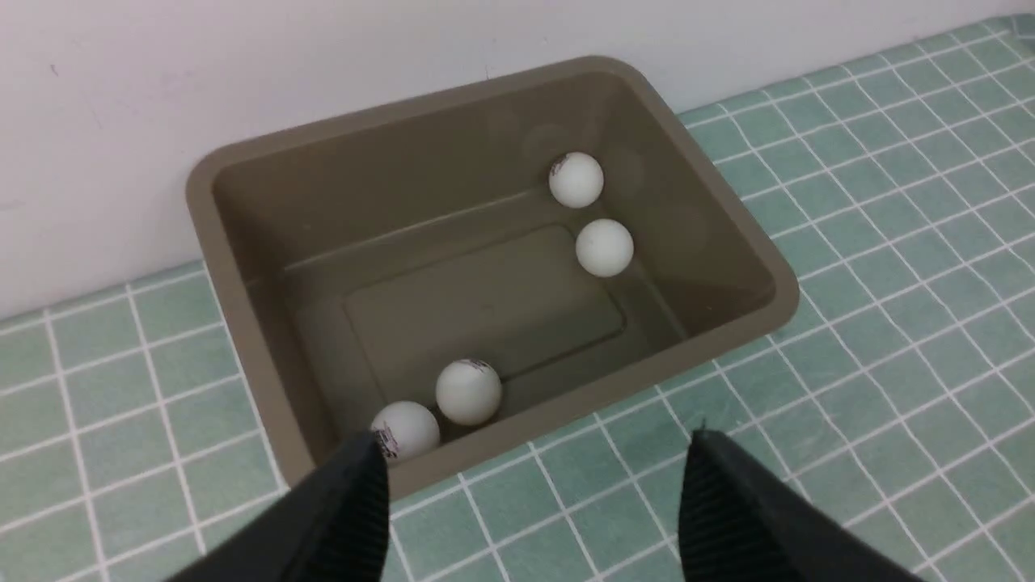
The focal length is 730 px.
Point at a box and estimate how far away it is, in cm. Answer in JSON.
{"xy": [386, 229], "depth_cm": 51.0}
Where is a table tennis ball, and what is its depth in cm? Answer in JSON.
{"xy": [605, 239], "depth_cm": 49.4}
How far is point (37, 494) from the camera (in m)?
0.401
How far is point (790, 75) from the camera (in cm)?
65.8
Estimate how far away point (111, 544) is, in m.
0.393
